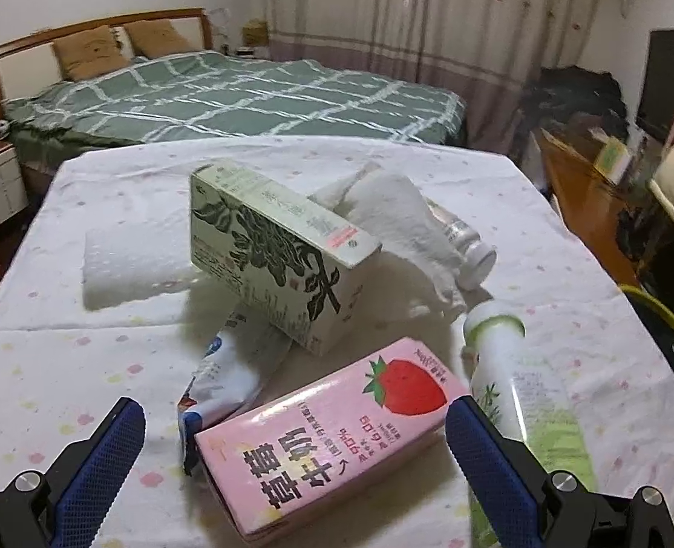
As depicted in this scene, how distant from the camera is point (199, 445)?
0.124 metres

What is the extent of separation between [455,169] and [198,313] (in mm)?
380

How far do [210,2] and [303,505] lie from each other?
3434 millimetres

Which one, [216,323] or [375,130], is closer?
[216,323]

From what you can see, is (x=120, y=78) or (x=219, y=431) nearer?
(x=219, y=431)

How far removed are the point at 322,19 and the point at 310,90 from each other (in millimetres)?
1720

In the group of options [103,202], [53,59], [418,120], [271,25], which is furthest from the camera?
[271,25]

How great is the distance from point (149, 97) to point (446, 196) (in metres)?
1.549

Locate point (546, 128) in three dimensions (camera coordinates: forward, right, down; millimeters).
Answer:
(1835, 1261, -871)

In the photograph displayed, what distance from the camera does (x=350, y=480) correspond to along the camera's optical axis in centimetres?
12.4

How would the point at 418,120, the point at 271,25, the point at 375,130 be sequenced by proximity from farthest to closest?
1. the point at 271,25
2. the point at 418,120
3. the point at 375,130

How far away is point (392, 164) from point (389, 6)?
2.874 metres

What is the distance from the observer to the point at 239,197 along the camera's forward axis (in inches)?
7.66

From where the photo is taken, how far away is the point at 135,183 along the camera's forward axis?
35.3 centimetres

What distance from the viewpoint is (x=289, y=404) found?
5.74 inches

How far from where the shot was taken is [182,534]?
0.124 meters

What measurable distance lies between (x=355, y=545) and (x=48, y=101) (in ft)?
7.089

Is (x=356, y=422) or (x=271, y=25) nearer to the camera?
(x=356, y=422)

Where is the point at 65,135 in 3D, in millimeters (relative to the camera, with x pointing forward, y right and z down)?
(1089, -1027, -570)

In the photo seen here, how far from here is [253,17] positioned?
282.7 centimetres

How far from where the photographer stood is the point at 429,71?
8.584 ft

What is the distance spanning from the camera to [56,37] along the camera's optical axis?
1371 mm

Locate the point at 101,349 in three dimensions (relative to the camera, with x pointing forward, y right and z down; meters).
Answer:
(0.194, -0.145, 0.046)
